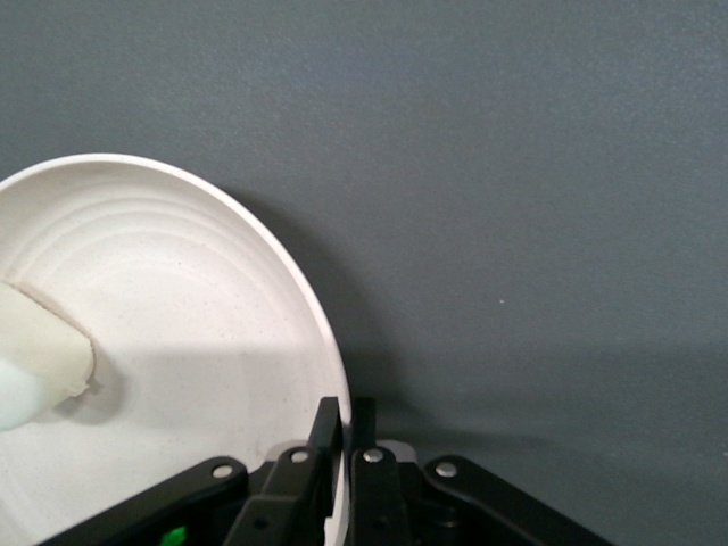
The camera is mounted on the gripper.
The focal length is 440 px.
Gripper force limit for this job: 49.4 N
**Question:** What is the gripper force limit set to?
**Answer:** 49.4 N

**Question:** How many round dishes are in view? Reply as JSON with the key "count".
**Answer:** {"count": 1}

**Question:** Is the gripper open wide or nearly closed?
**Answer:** The gripper is nearly closed, with its fingers on either side of the rim.

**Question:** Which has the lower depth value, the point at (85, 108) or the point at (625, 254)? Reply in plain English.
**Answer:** The point at (625, 254) is closer to the camera.

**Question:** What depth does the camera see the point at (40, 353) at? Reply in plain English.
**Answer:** The point at (40, 353) sits about 16.9 centimeters away.

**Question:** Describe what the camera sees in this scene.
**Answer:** A round, off-white dish with faint rings sits on a plain grey surface, partly cut off at the left. A pale, blocky object lies in it at the left edge of the view. Black gripper fingers reach in from the bottom, one on each side of the dish's rim.

